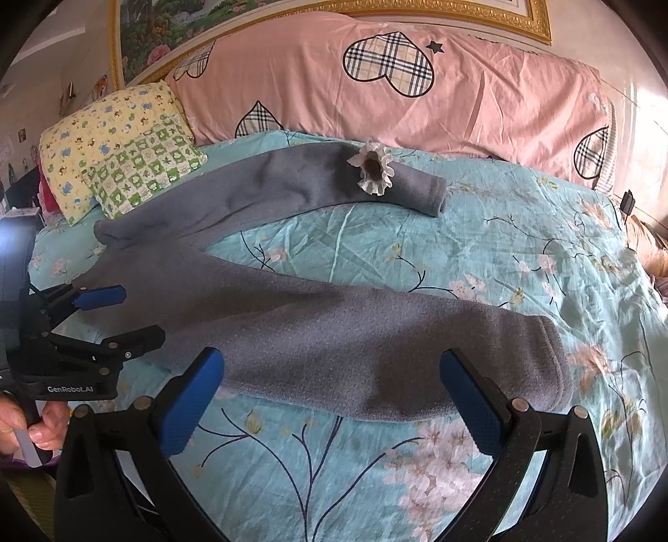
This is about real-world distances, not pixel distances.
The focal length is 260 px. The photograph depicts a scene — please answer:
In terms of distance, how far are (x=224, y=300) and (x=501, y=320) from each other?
257 millimetres

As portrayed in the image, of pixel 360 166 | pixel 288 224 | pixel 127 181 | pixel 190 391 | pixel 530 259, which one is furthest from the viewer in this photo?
pixel 127 181

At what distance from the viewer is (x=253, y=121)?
23.75 inches

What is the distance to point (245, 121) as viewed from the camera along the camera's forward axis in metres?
0.609

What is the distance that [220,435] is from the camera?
0.471 ft

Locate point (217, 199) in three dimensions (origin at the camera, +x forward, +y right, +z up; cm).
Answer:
(39.4, -19.4, 12.6)

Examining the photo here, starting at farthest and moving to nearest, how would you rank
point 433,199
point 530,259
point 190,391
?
point 433,199, point 530,259, point 190,391

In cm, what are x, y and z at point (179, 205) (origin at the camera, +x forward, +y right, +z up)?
(35.4, -24.6, 11.1)

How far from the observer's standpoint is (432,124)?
0.475 m

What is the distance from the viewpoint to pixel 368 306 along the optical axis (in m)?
0.201

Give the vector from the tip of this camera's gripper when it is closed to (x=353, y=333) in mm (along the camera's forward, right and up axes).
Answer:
(61, 16, -8)

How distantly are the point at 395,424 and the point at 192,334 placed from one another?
190 millimetres

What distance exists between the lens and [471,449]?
0.115 meters

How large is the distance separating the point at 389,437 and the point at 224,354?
138 millimetres

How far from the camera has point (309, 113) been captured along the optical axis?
543mm

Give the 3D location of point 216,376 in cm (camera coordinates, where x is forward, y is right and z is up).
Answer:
(9.8, -5.0, -4.4)

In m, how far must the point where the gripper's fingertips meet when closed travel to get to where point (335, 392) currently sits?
0.049

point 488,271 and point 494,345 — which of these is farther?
point 488,271

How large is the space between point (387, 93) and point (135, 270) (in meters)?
0.609

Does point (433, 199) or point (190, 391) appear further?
point (433, 199)

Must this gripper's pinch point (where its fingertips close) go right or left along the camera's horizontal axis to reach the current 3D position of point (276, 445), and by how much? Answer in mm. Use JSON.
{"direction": "left", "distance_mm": 37}

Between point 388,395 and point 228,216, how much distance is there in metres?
0.355

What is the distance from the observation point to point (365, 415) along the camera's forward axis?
144 mm

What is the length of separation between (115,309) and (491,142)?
0.746m

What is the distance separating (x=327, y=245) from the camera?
12.35 inches

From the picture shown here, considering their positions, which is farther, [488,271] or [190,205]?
[190,205]

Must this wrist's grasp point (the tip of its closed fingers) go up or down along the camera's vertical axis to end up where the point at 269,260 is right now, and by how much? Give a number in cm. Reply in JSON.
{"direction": "up", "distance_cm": 5.3}
